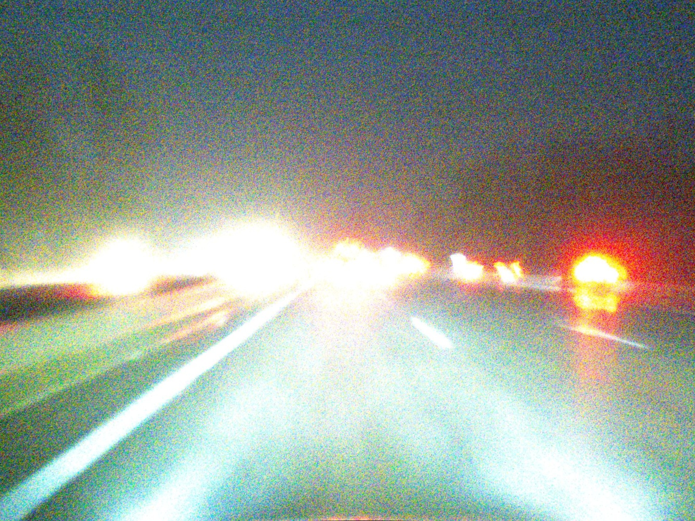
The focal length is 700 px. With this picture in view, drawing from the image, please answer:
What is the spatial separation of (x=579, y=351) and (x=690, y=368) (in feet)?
7.26

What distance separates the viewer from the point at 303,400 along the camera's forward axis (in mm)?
7814

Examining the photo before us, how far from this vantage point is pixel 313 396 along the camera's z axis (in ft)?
26.1

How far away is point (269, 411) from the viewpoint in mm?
7154

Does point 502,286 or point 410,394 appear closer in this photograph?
point 410,394

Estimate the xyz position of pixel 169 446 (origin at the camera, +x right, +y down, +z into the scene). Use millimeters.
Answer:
(-1462, 1460, 5805)

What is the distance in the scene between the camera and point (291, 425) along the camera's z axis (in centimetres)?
665

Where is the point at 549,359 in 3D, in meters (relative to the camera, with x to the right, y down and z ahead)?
(3.17, 1.48, 10.98)

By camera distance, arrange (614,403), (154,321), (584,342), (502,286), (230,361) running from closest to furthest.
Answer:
(614,403) → (230,361) → (154,321) → (584,342) → (502,286)

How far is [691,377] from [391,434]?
5.42m

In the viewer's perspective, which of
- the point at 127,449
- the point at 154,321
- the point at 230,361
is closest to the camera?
the point at 127,449

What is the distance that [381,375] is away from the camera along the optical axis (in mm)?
9455

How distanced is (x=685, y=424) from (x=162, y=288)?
1605 cm

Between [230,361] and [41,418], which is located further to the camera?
[230,361]

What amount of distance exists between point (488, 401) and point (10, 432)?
187 inches

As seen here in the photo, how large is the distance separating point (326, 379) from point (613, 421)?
11.9 feet

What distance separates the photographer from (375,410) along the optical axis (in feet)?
23.9

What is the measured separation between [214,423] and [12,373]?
2.16 m

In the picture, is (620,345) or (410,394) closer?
(410,394)

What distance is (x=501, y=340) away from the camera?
13.5m

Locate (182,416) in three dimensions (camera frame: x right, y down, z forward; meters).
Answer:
(-1.65, 1.48, 7.05)

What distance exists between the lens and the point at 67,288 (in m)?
13.3

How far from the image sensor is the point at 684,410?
7426 mm
